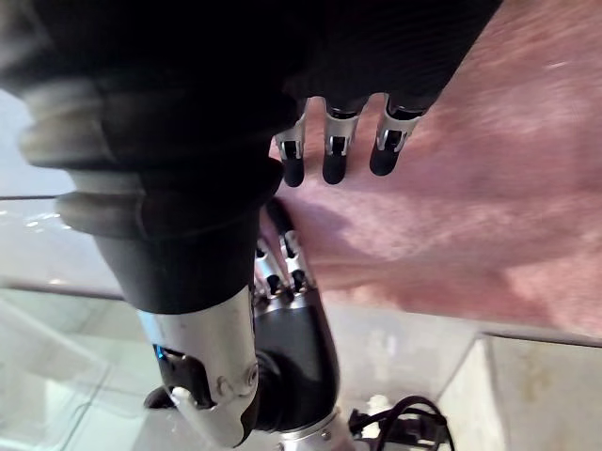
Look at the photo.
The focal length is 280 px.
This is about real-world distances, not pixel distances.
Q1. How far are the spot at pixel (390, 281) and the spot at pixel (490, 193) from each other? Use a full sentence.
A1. The vector from the spot at pixel (390, 281) to the spot at pixel (490, 193) has a length of 114 mm.

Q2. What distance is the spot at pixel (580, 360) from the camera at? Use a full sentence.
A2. The range from the camera to the spot at pixel (580, 360) is 339 mm.

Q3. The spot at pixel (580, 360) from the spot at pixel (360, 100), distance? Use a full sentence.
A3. The estimated distance from the spot at pixel (360, 100) to the spot at pixel (580, 360) is 444 mm.

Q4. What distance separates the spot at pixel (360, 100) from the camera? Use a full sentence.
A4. The distance between the lens and the spot at pixel (360, 100) is 118 mm.

